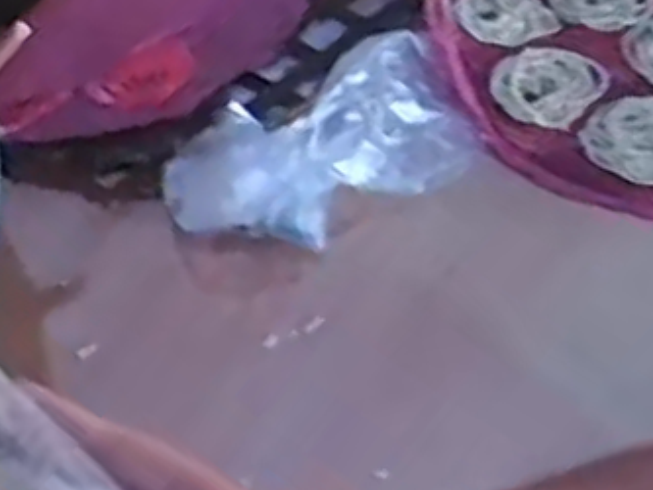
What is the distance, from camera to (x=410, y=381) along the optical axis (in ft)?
2.179

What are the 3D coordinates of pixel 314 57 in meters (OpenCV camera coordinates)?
(-0.008, -0.129, 0.795)

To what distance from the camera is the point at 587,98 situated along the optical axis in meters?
0.774

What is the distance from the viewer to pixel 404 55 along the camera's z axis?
752 millimetres

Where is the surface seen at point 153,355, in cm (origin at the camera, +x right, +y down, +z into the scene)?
(-10.4, 6.6, 70.6)

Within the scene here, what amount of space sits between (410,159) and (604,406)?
19.5 centimetres

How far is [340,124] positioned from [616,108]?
0.660 feet

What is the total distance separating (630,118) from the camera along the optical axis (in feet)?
2.501

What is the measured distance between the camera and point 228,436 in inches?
26.61

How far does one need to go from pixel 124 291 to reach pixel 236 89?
15.6 cm

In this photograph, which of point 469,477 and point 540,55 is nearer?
point 469,477

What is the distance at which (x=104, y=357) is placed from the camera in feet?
2.318

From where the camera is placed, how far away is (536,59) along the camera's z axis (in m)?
0.800

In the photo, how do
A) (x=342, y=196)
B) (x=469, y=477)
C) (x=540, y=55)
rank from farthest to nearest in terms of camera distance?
(x=540, y=55) > (x=342, y=196) > (x=469, y=477)

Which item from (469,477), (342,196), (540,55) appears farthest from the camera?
(540,55)

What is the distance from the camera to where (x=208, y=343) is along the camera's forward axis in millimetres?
706

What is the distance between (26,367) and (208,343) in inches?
4.23

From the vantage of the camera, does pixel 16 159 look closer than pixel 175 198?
No

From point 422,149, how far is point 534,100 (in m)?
0.091

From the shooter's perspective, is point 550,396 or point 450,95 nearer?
point 550,396

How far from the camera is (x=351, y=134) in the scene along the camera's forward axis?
2.318ft

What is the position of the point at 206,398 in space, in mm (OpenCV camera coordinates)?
(-70, 90, 689)
